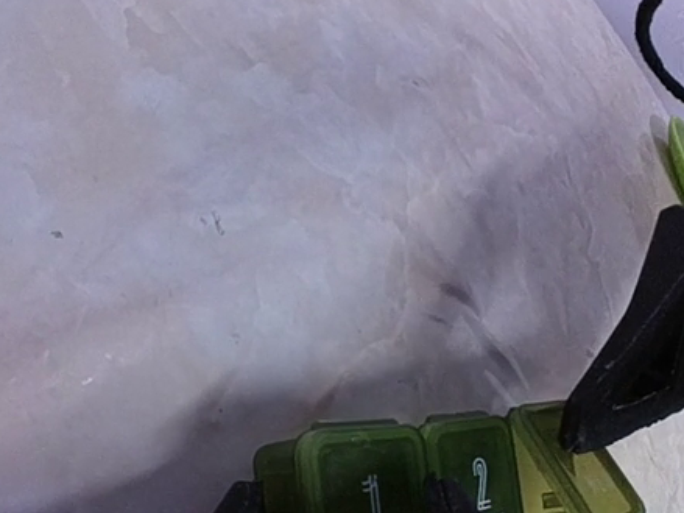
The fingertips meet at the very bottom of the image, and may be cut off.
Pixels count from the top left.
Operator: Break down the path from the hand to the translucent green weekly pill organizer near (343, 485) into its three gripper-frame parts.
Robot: 0 mm left / 9 mm up / 3 mm back
